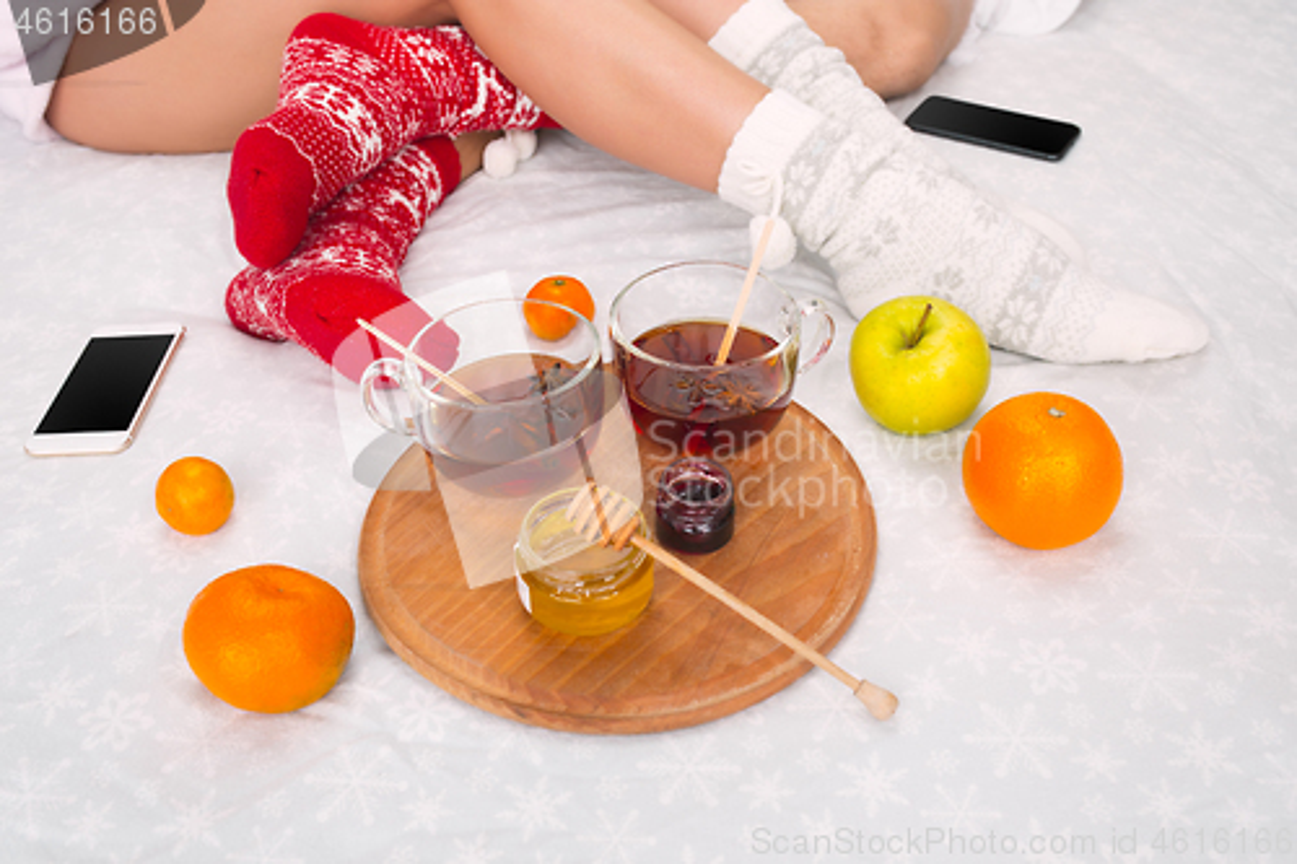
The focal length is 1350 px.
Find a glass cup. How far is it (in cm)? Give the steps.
Pixel: (494, 395)
Opposite edges: (361, 395), (605, 395)
Apparent size = 605 - 361 = 244 px
Physical size ≈ 11.4 cm
Depth = focal length × physical size / apparent size = 1350 × 11.4 / 244 = 63.1 cm
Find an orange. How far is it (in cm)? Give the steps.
Pixel: (268, 636)
Opposite edges: (185, 639), (354, 636)
Apparent size = √((354 - 185)² + (639 - 636)²) = 169 px
Physical size ≈ 7.4 cm
Depth = focal length × physical size / apparent size = 1350 × 7.4 / 169 = 59.1 cm
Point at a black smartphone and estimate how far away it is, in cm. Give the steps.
Pixel: (994, 128)
Opposite edges: (906, 118), (1075, 141)
Apparent size = √((1075 - 906)² + (141 - 118)²) = 171 px
Physical size ≈ 13.0 cm
Depth = focal length × physical size / apparent size = 1350 × 13.0 / 171 = 102.6 cm
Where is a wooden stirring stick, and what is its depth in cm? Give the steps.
Pixel: (621, 530)
Opposite edges: (574, 499), (893, 709)
Apparent size = √((893 - 574)² + (709 - 499)²) = 382 px
Physical size ≈ 16.9 cm
Depth = focal length × physical size / apparent size = 1350 × 16.9 / 382 = 59.7 cm
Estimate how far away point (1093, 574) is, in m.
0.670
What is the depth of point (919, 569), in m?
0.675
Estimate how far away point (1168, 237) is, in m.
0.913
